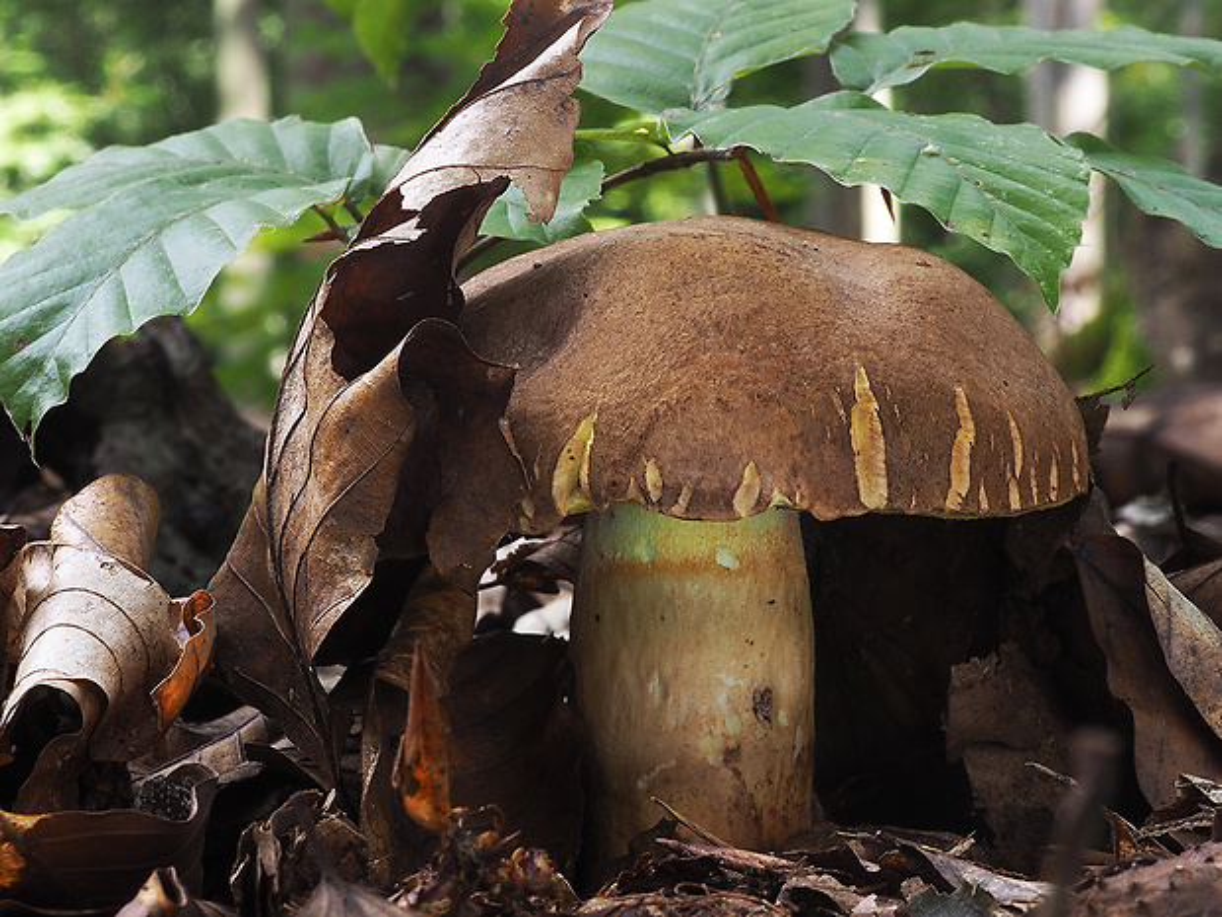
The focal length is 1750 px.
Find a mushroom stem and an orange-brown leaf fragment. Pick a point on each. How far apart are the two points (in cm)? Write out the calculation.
Mushroom stem: pixel (694, 677), depth ~ 31.5 cm
Orange-brown leaf fragment: pixel (424, 754), depth ~ 24.3 cm
Difference in the image plane ~ 4.1 cm
Depth difference = 31.5 - 24.3 = 7.2 cm
Distance = sqrt(difference in the image plane**2 + depth difference**2) = sqrt(4.1**2 + 7.2**2) = 8.3 cm
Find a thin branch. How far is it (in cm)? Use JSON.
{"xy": [623, 178], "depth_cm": 35.9}
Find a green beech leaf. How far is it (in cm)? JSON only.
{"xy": [929, 168], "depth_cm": 30.3}
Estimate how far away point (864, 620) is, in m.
0.37
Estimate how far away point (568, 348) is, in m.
0.29
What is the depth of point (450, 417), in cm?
29.1
